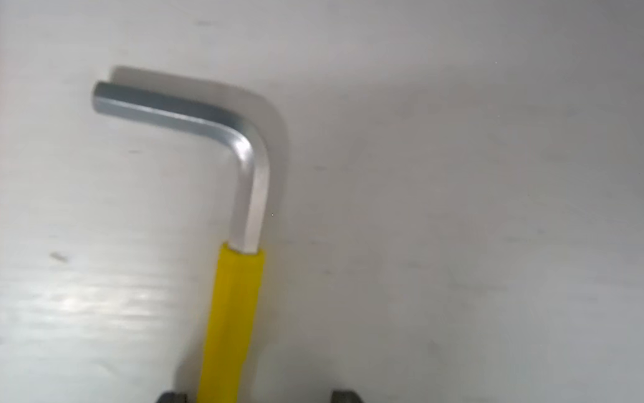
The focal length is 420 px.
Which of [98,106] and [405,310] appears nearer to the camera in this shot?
[98,106]

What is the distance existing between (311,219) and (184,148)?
29mm

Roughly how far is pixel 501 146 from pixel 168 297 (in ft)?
0.243

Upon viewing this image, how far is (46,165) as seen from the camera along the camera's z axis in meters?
0.076

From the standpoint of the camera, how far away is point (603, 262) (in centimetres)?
10.0

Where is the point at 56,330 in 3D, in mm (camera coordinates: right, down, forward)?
(-59, 27, 86)

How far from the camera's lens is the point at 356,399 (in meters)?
0.094

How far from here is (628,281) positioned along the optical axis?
102mm

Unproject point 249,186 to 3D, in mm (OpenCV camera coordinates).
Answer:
(-15, -3, 84)

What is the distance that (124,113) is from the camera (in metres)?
0.076

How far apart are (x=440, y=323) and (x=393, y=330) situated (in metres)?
0.010

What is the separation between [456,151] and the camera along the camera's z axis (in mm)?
89

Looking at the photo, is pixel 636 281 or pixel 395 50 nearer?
pixel 395 50

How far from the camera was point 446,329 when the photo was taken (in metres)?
0.099

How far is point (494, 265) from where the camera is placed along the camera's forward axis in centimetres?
9.7

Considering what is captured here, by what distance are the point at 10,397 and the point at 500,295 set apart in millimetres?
112

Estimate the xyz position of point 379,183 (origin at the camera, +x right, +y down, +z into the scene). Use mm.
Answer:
(11, -4, 88)

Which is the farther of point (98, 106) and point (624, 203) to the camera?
point (624, 203)

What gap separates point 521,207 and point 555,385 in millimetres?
41

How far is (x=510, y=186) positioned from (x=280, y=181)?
46mm

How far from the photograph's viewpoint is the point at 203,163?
8.2 cm
